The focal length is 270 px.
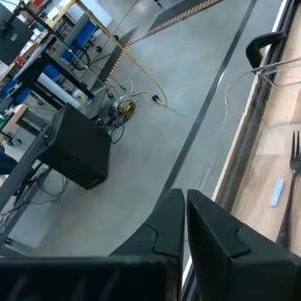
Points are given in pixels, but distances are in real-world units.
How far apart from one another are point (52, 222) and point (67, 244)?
454mm

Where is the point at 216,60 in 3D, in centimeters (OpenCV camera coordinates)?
(58.1, -78.9, 239.1)

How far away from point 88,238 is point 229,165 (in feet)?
6.223

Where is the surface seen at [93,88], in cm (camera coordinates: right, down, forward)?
(-79.4, -86.7, 382.9)

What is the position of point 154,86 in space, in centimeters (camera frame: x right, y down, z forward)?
(3.8, -68.0, 290.7)

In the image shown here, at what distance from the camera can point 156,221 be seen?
2.97 inches

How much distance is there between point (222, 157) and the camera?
455 mm

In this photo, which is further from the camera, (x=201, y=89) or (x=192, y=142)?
(x=201, y=89)

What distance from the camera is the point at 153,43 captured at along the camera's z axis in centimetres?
369.3

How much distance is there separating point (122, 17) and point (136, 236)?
19.841 ft

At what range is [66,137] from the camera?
7.458 ft

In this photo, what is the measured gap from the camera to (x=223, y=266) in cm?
6.2

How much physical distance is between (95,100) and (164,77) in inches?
40.69

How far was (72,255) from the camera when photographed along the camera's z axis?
6.902 ft

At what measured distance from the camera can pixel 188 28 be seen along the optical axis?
10.535 feet

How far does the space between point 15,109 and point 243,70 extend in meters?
1.985

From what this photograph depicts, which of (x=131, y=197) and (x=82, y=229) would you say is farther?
(x=82, y=229)

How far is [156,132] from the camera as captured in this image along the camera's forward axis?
7.709 feet

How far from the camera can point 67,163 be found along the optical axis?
7.447 feet

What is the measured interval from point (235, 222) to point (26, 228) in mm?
3245

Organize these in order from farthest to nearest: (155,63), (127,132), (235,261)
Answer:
(155,63) > (127,132) > (235,261)

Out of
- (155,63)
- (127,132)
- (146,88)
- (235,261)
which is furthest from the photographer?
(155,63)

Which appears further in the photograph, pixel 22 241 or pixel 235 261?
pixel 22 241
